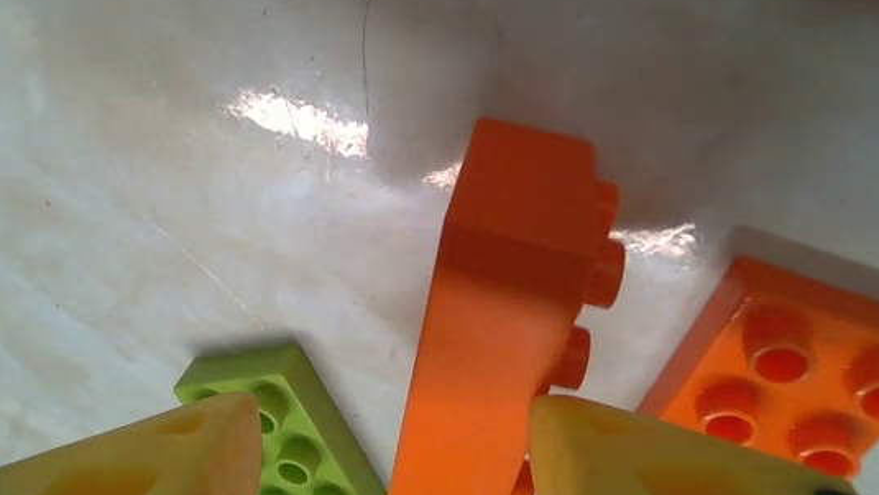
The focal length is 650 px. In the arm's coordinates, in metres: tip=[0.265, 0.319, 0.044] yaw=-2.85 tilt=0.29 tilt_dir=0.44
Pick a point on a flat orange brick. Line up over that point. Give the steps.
Flat orange brick: at (796, 379)
Spot straight below the gripper: (406, 399)
Gap right in the picture ≈ 0.057 m
Gap up in the picture ≈ 0.003 m
Picture right, in the arm's axes = (cos(yaw), sin(yaw)) = (cos(-2.85), sin(-2.85)) = (-0.958, -0.287)
Picture up, in the arm's axes = (-sin(yaw), cos(yaw)) = (0.287, -0.958)
Move = gap right * picture right + gap up * picture up = 0.057 * (-0.958, -0.287) + 0.003 * (0.287, -0.958) = (-0.054, -0.019) m
Target = tip + move = (0.265, 0.319) + (-0.054, -0.019) = (0.211, 0.300) m
Length of the move = sqrt((-0.054)^2 + (-0.019)^2) = 0.057 m
Lined up already (within 0.02 m)? 0.057 >= 0.02, so no
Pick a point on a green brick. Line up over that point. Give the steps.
Green brick: at (298, 453)
Spot straight below the gripper: (406, 399)
Gap right in the picture ≈ -0.029 m
Gap up in the picture ≈ -0.045 m
Picture right, in the arm's axes = (cos(yaw), sin(yaw)) = (cos(-2.85), sin(-2.85)) = (-0.958, -0.287)
Picture up, in the arm's axes = (-sin(yaw), cos(yaw)) = (0.287, -0.958)
Move = gap right * picture right + gap up * picture up = -0.029 * (-0.958, -0.287) + (-0.045) * (0.287, -0.958) = (0.015, 0.051) m
Target = tip + move = (0.265, 0.319) + (0.015, 0.051) = (0.280, 0.370) m
Length of the move = sqrt(0.015^2 + 0.051^2) = 0.053 m
Lined up already (within 0.02 m)? 0.053 >= 0.02, so no
